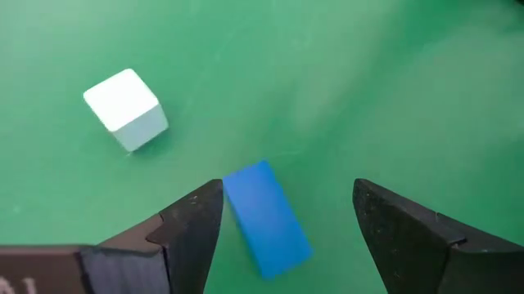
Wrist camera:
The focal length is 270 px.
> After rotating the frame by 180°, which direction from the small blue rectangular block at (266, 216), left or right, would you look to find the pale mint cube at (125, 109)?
right
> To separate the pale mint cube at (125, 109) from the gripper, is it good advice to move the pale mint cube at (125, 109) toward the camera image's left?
yes
